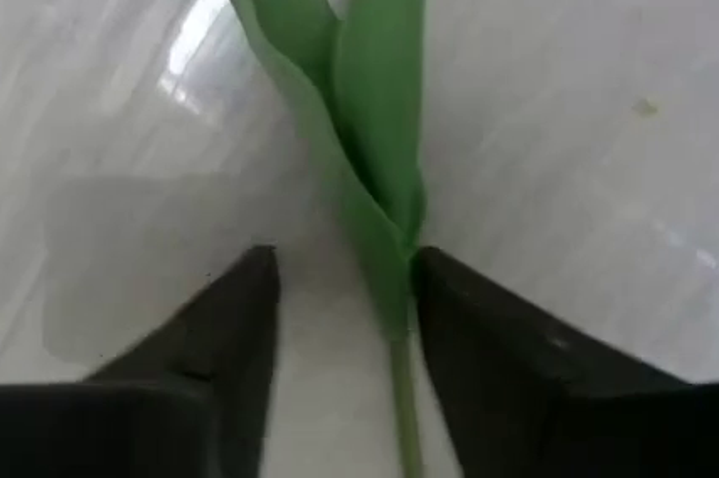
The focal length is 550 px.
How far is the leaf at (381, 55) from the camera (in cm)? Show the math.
Real span ~ 1.6 cm
Edges: (336, 53), (422, 57)
Span in pixels = sqrt((422 - 336)**2 + (57 - 53)**2) = 86 px
Depth = focal length * real span / span in pixels = 550 * 1.6 / 86 = 10.2 cm
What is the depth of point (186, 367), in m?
0.061
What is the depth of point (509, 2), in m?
0.101
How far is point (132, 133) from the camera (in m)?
0.102
